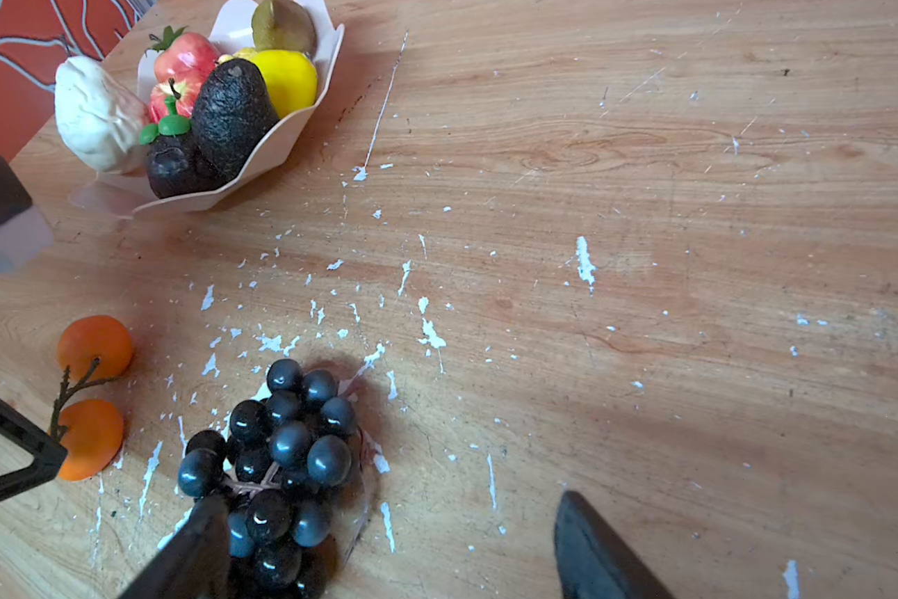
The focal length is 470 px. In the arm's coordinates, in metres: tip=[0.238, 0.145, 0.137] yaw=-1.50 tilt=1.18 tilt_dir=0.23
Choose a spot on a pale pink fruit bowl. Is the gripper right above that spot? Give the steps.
Pale pink fruit bowl: pixel (280, 145)
Going straight down, the gripper lands at: (512, 590)
Gap right in the image ≈ -0.118 m
Gap up in the image ≈ 0.245 m
Image right, in the arm's axes = (cos(yaw), sin(yaw)) = (cos(-1.50), sin(-1.50)) = (0.071, -0.997)
Image up, in the arm's axes = (-sin(yaw), cos(yaw)) = (0.997, 0.071)
Move = gap right * image right + gap up * image up = -0.118 * (0.071, -0.997) + 0.245 * (0.997, 0.071) = (0.236, 0.135) m
Target = tip + move = (0.238, 0.145) + (0.236, 0.135) = (0.474, 0.280) m
Length of the move = sqrt(0.236^2 + 0.135^2) = 0.272 m
Lined up (within 0.02 m)? 0.272 >= 0.02, so no
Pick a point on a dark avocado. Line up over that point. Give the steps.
Dark avocado: pixel (233, 115)
Going straight down, the gripper lands at: (512, 590)
Gap right in the image ≈ -0.128 m
Gap up in the image ≈ 0.235 m
Image right, in the arm's axes = (cos(yaw), sin(yaw)) = (cos(-1.50), sin(-1.50)) = (0.071, -0.997)
Image up, in the arm's axes = (-sin(yaw), cos(yaw)) = (0.997, 0.071)
Move = gap right * image right + gap up * image up = -0.128 * (0.071, -0.997) + 0.235 * (0.997, 0.071) = (0.225, 0.144) m
Target = tip + move = (0.238, 0.145) + (0.225, 0.144) = (0.463, 0.289) m
Length of the move = sqrt(0.225^2 + 0.144^2) = 0.267 m
Lined up before the move (within 0.02 m)? 0.267 >= 0.02, so no
